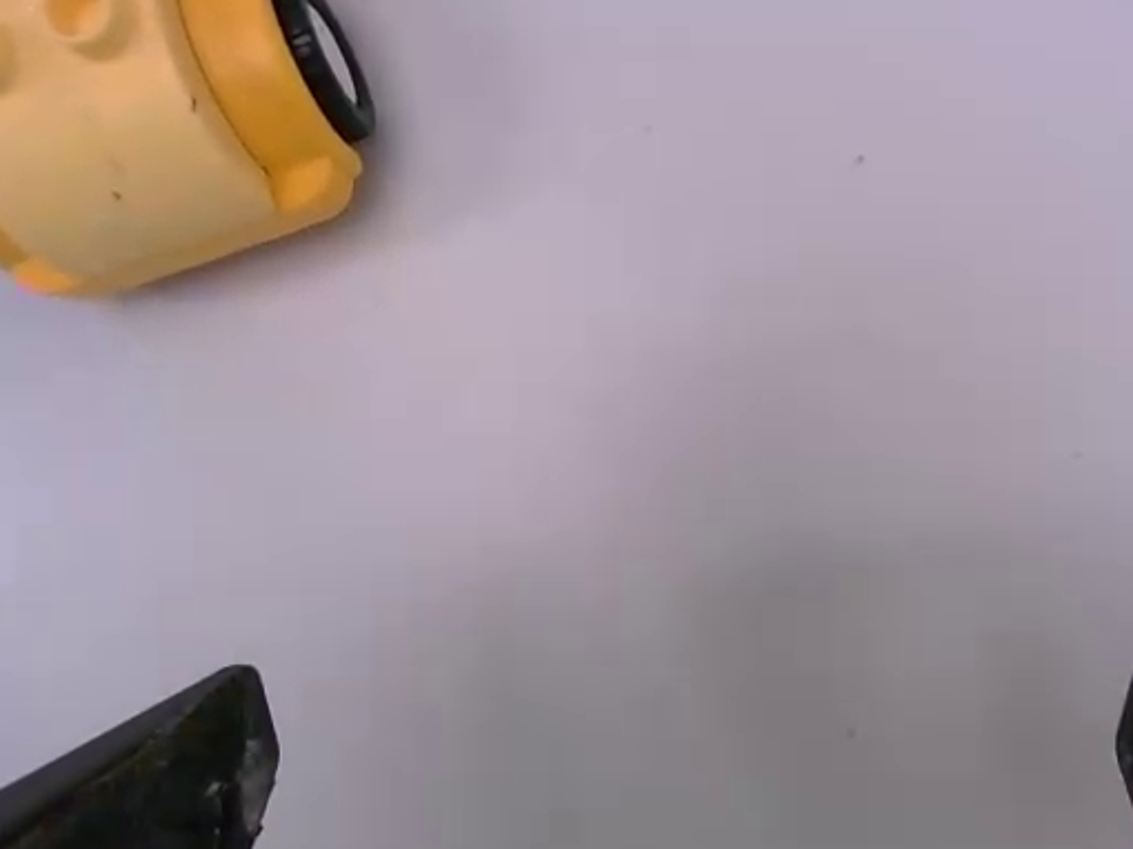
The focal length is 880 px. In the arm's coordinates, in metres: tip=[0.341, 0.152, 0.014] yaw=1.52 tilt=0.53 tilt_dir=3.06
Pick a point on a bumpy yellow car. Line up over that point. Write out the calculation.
Bumpy yellow car: at (174, 94)
Where the gripper would land: (695, 623)
Offset right in the image ≈ -0.069 m
Offset up in the image ≈ 0.076 m
Image right, in the arm's axes = (cos(yaw), sin(yaw)) = (cos(1.52), sin(1.52)) = (0.051, 0.999)
Image up, in the arm's axes = (-sin(yaw), cos(yaw)) = (-0.999, 0.051)
Move = offset right × image right + offset up × image up = -0.069 × (0.051, 0.999) + 0.076 × (-0.999, 0.051) = (-0.079, -0.065) m
New position = tip + move = (0.341, 0.152) + (-0.079, -0.065) = (0.262, 0.087) m
Length of the move = √((-0.079)² + (-0.065)²) = 0.102 m
Lined up already (within 0.02 m)? 0.102 ≥ 0.02, so no
